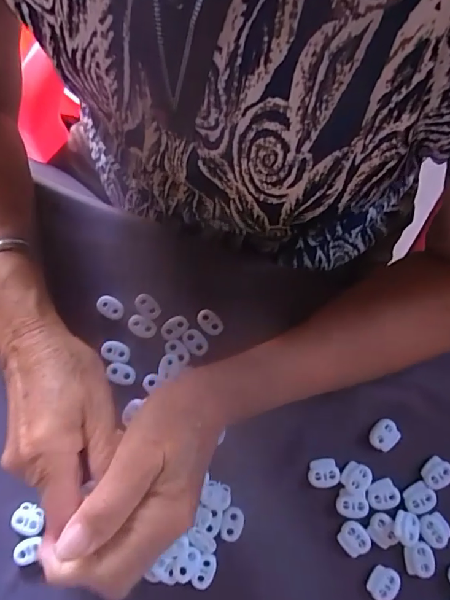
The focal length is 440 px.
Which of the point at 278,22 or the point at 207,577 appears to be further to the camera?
the point at 207,577

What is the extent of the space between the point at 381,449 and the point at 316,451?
47mm

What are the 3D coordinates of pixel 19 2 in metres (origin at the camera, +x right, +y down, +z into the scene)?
(-0.113, -0.162, 0.245)

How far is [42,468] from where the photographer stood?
8.81 inches

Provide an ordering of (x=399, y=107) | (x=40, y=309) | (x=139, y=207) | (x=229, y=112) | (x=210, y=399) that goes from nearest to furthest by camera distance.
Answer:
(x=399, y=107), (x=229, y=112), (x=210, y=399), (x=40, y=309), (x=139, y=207)

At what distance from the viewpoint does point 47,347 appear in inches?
10.38

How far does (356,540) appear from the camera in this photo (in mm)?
303

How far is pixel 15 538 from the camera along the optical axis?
29.9 cm

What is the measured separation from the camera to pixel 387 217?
0.434 m

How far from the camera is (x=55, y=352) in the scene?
260 mm

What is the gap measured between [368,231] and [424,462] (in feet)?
0.704

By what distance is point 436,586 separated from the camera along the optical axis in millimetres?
298

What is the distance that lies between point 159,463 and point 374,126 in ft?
0.639

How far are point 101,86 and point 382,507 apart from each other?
334mm

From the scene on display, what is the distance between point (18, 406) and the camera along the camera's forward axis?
0.820 feet

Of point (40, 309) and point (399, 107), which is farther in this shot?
point (40, 309)

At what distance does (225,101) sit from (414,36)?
0.087 meters

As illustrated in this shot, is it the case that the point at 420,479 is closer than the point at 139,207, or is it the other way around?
the point at 420,479

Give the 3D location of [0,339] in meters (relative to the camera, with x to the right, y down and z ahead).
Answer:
(-0.143, 0.025, 0.273)

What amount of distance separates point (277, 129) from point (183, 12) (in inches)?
2.56

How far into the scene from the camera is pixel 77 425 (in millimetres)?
241

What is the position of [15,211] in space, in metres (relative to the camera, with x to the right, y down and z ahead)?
(-0.152, -0.063, 0.316)

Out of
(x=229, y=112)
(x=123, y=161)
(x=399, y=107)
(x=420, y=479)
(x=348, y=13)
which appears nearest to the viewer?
(x=348, y=13)
